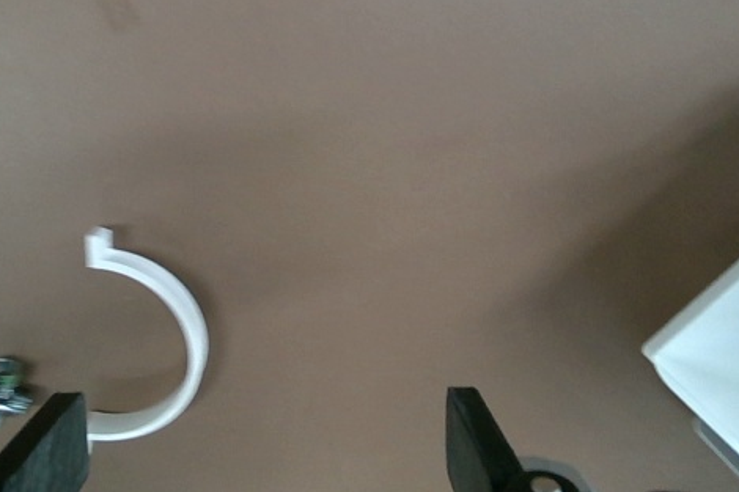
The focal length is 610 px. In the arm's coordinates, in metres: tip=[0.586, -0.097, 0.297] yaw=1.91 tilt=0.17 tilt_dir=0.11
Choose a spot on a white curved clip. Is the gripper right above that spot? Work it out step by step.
White curved clip: pixel (197, 340)
Spot straight below the gripper: (308, 156)
Error right in the picture ≈ -0.091 m
Error up in the picture ≈ -0.145 m
Picture right, in the arm's axes = (cos(yaw), sin(yaw)) = (cos(1.91), sin(1.91)) = (-0.333, 0.943)
Picture up, in the arm's axes = (-sin(yaw), cos(yaw)) = (-0.943, -0.333)
Move = error right * picture right + error up * picture up = -0.091 * (-0.333, 0.943) + (-0.145) * (-0.943, -0.333) = (0.167, -0.038) m
Goal = tip + move = (0.586, -0.097) + (0.167, -0.038) = (0.753, -0.135) m
Distance to move = sqrt(0.167^2 + (-0.038)^2) = 0.171 m
Lined up (within 0.02 m)? 0.171 >= 0.02, so no
